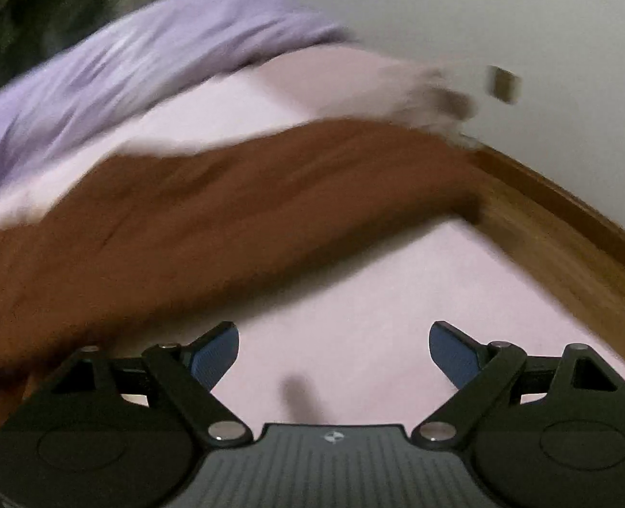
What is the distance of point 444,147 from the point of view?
25.4 centimetres

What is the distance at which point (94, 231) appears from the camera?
23.1cm

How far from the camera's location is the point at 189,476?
0.044 m

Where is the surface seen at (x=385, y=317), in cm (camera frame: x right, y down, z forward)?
(3.4, 3.0, 16.5)

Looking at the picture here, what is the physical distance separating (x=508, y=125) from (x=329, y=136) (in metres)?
0.819

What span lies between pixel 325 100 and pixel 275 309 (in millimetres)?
236

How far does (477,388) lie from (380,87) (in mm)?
343

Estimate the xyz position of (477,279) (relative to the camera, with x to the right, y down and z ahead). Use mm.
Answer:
(84, 14, 168)

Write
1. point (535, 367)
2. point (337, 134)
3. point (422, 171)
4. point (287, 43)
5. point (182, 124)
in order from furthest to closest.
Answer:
point (287, 43), point (182, 124), point (337, 134), point (422, 171), point (535, 367)

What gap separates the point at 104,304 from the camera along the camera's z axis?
17.8 cm

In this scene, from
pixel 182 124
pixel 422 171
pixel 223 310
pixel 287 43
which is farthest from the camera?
pixel 287 43

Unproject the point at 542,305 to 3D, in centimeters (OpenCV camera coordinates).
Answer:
(11.6, 2.7, 15.2)

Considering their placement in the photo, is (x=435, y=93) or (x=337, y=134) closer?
(x=337, y=134)

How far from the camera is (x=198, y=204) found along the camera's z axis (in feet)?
0.767

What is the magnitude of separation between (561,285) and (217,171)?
0.816 metres

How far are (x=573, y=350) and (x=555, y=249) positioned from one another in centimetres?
89.1

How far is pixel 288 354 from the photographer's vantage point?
16.2 centimetres

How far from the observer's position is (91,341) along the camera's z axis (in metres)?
0.170

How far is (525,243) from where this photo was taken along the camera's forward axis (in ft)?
2.626

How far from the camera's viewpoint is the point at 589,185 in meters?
0.696

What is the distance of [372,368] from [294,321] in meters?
0.046

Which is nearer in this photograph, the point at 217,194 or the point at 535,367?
the point at 535,367

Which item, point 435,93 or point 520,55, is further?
point 520,55
